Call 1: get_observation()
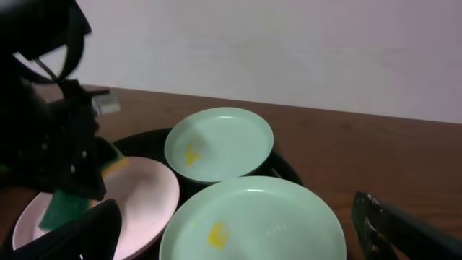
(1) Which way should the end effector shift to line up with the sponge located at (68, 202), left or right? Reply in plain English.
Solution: Easy: left.
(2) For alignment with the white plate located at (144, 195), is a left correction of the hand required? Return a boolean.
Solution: true
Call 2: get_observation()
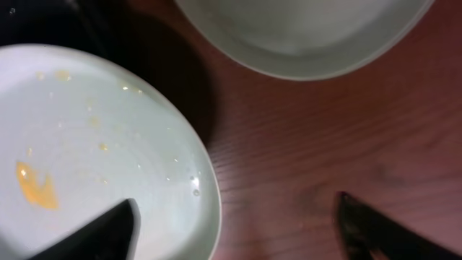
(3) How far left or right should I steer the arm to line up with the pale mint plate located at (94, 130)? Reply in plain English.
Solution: Just about 9.3 cm left.
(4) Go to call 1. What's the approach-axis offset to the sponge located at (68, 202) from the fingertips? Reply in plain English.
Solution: 9.7 cm forward.
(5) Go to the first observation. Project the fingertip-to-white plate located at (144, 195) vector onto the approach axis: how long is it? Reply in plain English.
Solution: The white plate located at (144, 195): 18.7 cm.
